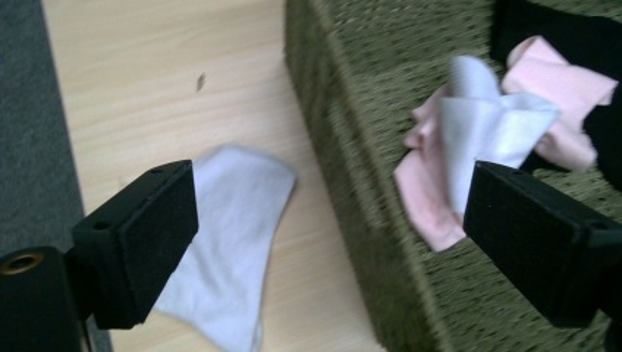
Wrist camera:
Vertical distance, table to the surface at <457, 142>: 5.7 cm
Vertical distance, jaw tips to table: 14.9 cm
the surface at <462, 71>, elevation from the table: 5.7 cm
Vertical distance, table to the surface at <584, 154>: 5.0 cm
